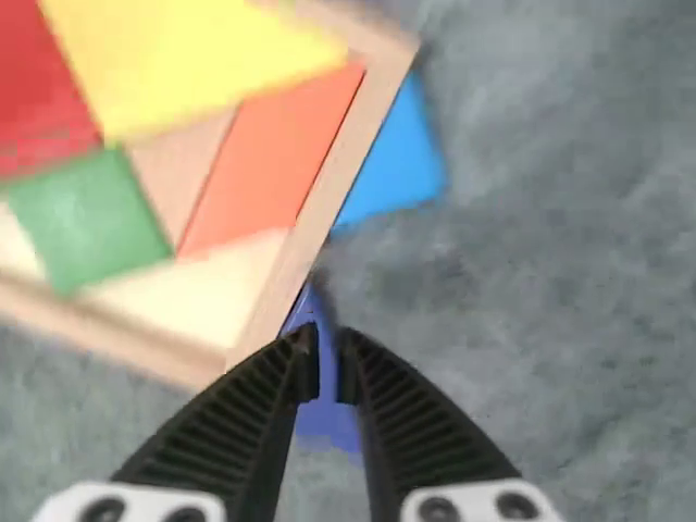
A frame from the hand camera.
* **the green square aperture needed:** 3.5 cm
* **depth at the green square:** 13.5 cm
* **the large yellow triangle at [156, 64] camera range:** 12.6 cm
